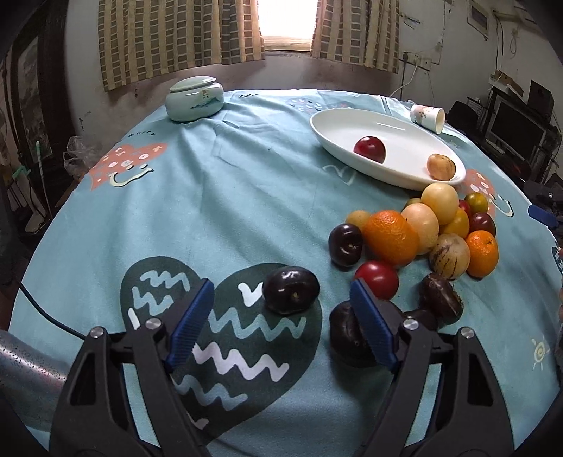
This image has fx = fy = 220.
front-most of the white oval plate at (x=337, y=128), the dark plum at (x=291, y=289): the dark plum
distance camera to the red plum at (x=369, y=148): 9.4 inches
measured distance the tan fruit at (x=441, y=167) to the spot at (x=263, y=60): 38.3 inches
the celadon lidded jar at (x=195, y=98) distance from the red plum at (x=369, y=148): 13.7 inches
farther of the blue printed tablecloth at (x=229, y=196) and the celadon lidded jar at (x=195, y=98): the celadon lidded jar
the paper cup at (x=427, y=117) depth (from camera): 15.7 inches
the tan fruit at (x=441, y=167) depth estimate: 8.9 inches
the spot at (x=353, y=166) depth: 9.4 inches
